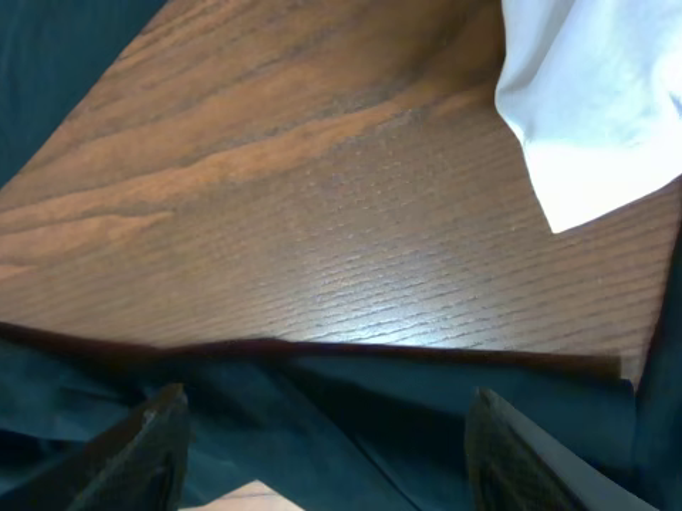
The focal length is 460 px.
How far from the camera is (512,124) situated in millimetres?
186

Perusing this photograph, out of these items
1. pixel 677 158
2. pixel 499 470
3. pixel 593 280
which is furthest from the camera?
pixel 593 280

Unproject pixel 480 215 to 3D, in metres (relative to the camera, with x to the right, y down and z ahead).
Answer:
(0.060, -0.017, 0.199)

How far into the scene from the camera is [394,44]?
19.6cm

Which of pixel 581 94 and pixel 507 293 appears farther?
pixel 507 293

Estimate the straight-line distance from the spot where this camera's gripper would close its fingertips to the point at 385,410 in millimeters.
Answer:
134

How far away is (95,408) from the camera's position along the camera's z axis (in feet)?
0.82

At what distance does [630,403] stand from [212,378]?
192 mm

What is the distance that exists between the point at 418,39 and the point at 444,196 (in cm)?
6.7

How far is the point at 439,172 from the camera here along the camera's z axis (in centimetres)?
20.0

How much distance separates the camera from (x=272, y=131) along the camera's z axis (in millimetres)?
216

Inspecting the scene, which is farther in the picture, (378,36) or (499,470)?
(378,36)

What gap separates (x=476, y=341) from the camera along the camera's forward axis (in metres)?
0.21

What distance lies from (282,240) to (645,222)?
0.506 ft

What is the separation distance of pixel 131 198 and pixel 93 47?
3.09 inches

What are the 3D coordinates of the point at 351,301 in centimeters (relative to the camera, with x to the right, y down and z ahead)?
(0.5, 2.2, 22.0)

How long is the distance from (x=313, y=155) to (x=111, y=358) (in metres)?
0.17

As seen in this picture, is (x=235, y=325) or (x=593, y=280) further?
(x=235, y=325)

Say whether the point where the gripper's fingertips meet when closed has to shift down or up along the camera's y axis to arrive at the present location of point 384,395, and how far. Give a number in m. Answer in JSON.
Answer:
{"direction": "down", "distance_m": 0.032}

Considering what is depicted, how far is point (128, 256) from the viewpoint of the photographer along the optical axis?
0.810 feet

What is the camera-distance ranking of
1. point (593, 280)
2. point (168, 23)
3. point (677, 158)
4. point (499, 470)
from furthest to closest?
point (168, 23) > point (593, 280) > point (677, 158) > point (499, 470)

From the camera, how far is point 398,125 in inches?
7.92

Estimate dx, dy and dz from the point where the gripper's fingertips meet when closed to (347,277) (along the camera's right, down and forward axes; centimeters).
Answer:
(0.6, -2.4, 12.4)

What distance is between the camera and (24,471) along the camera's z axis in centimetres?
27.2

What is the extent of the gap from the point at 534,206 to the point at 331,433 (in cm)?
14.0

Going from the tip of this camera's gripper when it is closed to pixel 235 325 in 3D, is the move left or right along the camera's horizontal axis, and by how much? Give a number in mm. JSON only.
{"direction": "left", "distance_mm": 52}

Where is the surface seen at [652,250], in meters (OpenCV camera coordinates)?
(0.124, -0.002, 0.185)
